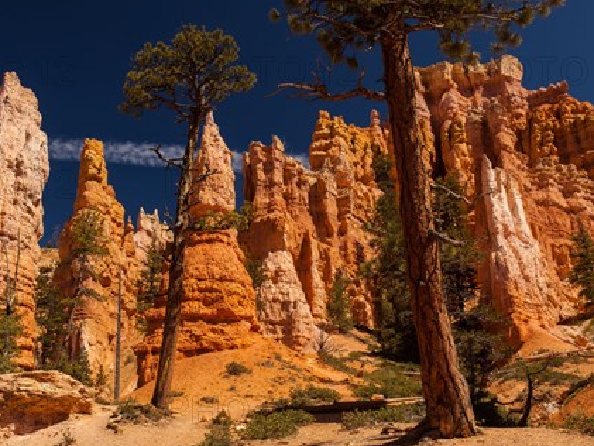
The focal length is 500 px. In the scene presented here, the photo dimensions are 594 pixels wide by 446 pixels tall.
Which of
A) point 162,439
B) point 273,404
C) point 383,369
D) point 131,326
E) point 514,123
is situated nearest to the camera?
point 162,439

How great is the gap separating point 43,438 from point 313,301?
40.6m

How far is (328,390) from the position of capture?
2079 centimetres

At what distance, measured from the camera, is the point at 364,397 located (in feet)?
69.4

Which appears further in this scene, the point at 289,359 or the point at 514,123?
the point at 514,123

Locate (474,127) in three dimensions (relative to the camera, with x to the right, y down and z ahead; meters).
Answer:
(25.19, -13.47, 70.85)

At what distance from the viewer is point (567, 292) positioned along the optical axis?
4740cm

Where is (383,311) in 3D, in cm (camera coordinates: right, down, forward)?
(835, 854, 4859)

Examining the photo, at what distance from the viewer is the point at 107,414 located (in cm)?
1467

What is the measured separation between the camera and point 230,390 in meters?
20.9

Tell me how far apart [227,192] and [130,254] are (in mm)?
35540

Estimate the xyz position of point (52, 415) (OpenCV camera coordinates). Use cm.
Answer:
(-684, 540, 1419)

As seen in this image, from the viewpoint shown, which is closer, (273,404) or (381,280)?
(273,404)

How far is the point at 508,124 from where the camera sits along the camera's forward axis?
69174 millimetres

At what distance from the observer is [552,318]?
3994 cm

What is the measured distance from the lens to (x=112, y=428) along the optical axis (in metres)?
13.0

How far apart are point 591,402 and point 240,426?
999 cm

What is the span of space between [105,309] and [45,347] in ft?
39.4

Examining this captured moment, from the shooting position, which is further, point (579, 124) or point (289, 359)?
point (579, 124)

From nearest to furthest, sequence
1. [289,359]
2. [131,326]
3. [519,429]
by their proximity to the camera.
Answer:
1. [519,429]
2. [289,359]
3. [131,326]

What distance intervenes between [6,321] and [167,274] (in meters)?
8.72

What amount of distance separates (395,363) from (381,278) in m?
9.55

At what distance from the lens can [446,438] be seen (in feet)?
25.6
